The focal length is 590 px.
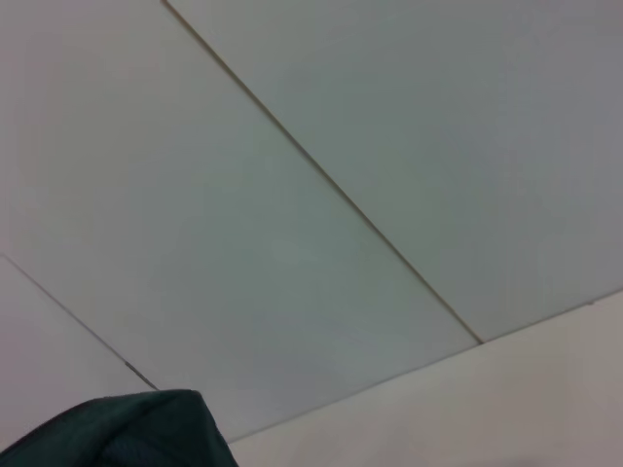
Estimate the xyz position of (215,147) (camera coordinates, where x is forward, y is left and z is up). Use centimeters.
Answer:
(43.7, 7.6, 6.5)

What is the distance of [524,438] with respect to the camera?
0.344m

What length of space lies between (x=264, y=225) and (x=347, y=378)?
166 millimetres

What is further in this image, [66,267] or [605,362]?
[66,267]

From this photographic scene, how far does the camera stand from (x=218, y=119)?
422mm

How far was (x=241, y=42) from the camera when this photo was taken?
38.3 centimetres

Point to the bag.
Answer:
(127, 432)

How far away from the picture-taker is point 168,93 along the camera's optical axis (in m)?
0.425

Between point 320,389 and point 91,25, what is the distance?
358 millimetres

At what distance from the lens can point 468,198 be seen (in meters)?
0.386

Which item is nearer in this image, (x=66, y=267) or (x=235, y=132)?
(x=235, y=132)

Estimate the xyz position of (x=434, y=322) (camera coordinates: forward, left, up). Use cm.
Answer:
(45.4, -8.9, -6.7)

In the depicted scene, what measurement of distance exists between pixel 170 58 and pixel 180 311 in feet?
0.819

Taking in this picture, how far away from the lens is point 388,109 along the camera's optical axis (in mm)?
372

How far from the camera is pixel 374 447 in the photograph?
0.445 meters

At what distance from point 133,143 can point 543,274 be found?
31.8 centimetres

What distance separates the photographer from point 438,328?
0.456m

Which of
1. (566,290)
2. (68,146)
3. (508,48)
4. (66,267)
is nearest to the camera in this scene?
(508,48)
